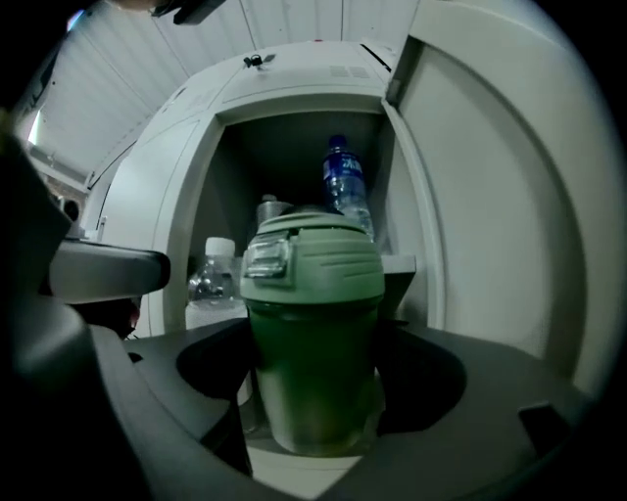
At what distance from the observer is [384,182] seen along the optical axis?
0.728 ft

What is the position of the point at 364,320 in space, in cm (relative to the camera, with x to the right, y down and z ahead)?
(3.1, 4.3, 8.2)

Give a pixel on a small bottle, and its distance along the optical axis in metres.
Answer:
(217, 269), 0.125 metres

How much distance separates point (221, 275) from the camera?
0.12 metres

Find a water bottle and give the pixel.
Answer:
(343, 191)

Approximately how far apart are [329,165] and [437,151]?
0.490 feet

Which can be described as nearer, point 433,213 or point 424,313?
point 433,213

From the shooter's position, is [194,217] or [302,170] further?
[302,170]

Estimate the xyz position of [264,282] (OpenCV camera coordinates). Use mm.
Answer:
(-26, 17, 75)

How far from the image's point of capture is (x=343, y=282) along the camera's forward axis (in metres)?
0.07

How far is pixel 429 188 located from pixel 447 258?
2.47 inches

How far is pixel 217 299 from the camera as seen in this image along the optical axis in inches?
4.41

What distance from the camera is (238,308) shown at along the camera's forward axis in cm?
12.5

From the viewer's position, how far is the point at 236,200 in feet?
0.86

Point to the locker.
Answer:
(295, 109)

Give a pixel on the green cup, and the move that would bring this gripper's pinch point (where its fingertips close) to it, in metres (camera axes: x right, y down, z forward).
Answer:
[313, 334], offset (0.007, -0.009, -0.035)

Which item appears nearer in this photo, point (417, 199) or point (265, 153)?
point (417, 199)

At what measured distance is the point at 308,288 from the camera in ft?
0.23

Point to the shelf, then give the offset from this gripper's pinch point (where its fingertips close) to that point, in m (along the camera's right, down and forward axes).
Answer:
(397, 265), offset (0.100, -0.035, 0.045)

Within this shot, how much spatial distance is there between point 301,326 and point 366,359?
0.188ft

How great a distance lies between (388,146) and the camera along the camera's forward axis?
7.47 inches

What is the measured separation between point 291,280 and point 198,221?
19.3 cm
